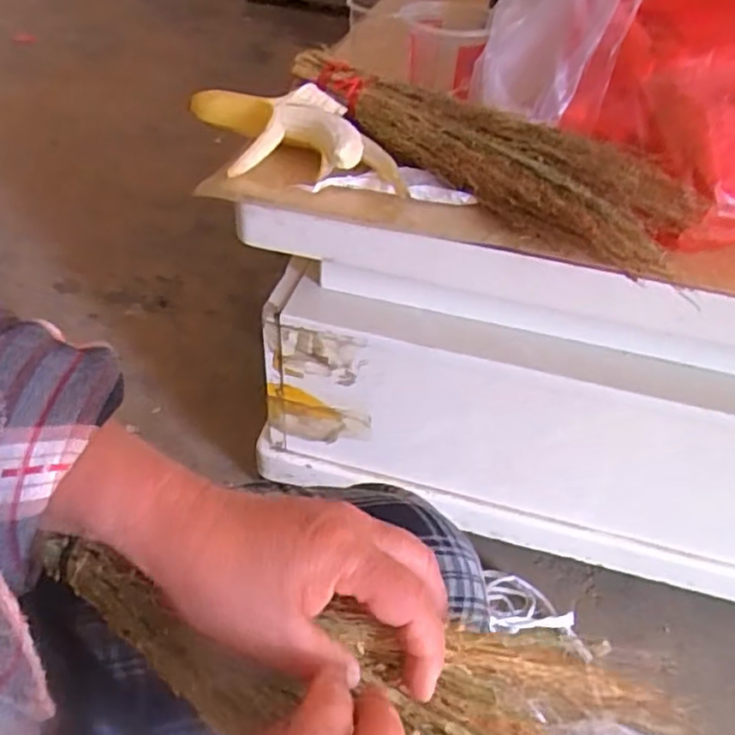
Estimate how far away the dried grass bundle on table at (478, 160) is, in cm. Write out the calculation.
Edges: (291, 69), (694, 222)
Physical size ≈ 32.9 cm
Apparent size = √((694 - 291)² + (222 - 69)²) = 431 px
Focal length ≈ 670 px
Distance = focal length · physical size / apparent size = 670 · 32.9 / 431 = 51.1 cm
